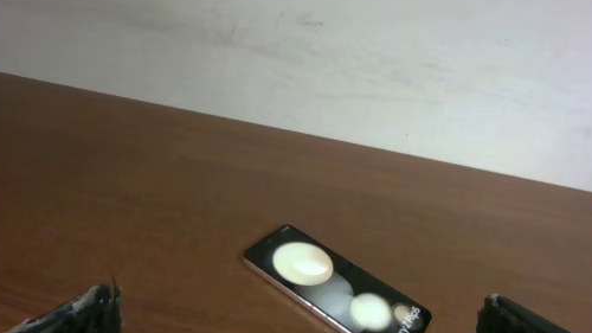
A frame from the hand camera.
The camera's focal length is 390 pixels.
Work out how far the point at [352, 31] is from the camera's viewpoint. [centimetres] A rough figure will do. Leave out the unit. 55
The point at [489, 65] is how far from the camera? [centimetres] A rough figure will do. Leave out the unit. 55
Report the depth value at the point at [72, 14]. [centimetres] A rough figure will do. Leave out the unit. 58
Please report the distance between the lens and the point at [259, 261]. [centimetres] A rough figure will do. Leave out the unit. 35
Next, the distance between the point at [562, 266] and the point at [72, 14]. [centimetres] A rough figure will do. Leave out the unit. 74
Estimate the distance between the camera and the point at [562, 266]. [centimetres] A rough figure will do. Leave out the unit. 43
